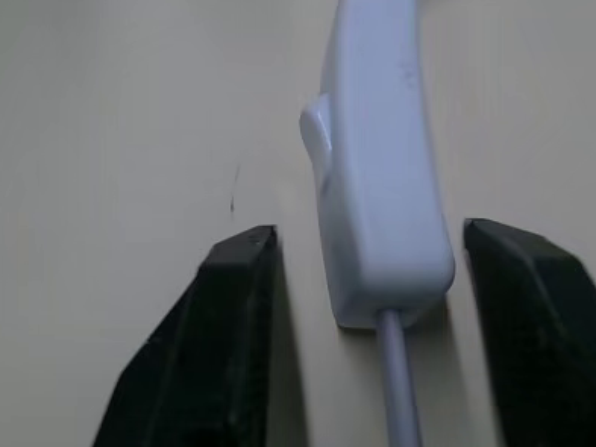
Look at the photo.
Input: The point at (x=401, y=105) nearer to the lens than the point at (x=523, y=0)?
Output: Yes.
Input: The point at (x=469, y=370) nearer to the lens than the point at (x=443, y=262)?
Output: No.
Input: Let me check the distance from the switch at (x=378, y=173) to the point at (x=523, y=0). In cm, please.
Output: 8.0cm.
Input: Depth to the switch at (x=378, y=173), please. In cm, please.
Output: 8.5cm.
